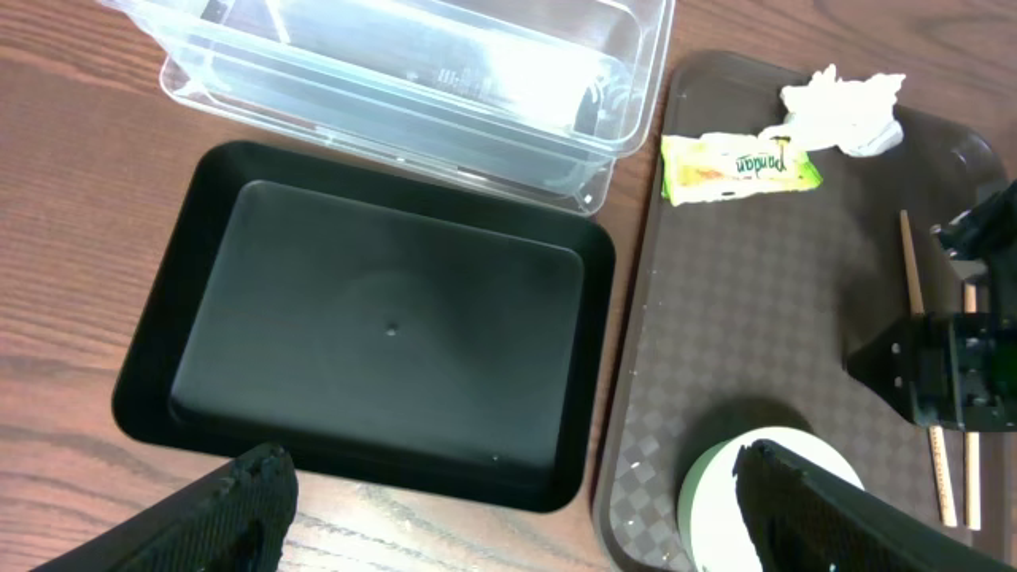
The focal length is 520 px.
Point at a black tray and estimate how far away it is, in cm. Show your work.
Location: (375, 315)
Endpoints: (154, 284), (598, 363)
Apparent size = sqrt((598 - 154)**2 + (363 - 284)**2) = 451 px
True size ~ 27.7 cm
Distance from the camera = focal length * true size / apparent size = 520 * 27.7 / 451 = 31.9 cm
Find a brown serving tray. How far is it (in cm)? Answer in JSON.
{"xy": [771, 286], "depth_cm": 39.2}
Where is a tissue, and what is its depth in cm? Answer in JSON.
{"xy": [838, 110], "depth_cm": 40.8}
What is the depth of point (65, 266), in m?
0.328
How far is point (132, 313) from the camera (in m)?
0.326
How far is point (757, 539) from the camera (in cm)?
8.9
